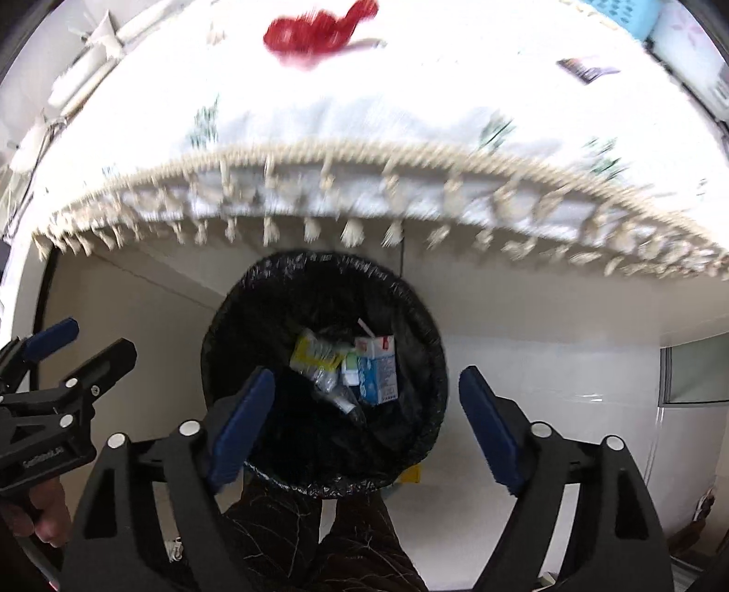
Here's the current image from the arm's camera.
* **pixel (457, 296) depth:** 428 millimeters
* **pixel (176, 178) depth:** 142 millimeters
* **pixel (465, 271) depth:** 329 millimeters
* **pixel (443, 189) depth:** 139 millimeters
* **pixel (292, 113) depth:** 110 millimeters
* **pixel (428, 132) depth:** 108 millimeters
